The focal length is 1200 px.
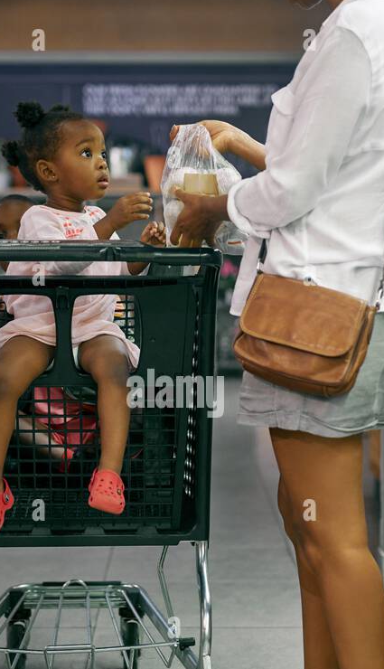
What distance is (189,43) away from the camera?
1196 centimetres

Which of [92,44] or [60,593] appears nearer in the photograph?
[60,593]

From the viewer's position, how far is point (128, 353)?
2418mm

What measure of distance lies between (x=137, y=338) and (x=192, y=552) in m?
2.02

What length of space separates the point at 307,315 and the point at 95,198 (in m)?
0.92

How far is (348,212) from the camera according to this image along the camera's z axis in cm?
206

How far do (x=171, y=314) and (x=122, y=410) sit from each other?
0.68 feet

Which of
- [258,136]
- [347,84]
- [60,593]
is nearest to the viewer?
[347,84]

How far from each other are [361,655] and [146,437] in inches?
22.9

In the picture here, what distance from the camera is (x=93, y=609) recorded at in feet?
11.6

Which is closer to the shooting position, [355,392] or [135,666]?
[355,392]

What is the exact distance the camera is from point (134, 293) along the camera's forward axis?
7.32ft

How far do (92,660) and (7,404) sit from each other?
1.78 ft

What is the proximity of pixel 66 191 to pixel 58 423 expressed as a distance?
0.60m

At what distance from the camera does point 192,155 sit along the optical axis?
2.33 m

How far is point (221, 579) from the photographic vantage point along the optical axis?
391cm

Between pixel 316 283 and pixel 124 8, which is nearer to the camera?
pixel 316 283

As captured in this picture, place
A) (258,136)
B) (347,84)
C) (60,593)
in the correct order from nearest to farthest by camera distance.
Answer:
(347,84) → (60,593) → (258,136)

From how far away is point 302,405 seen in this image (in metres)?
2.10

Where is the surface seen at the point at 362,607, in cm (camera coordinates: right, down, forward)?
(31, 49, 212)

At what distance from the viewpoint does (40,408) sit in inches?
93.5

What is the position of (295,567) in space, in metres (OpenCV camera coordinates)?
(0.35, 0.79, 4.05)

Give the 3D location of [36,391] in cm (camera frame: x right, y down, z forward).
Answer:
(-31, 11, 235)
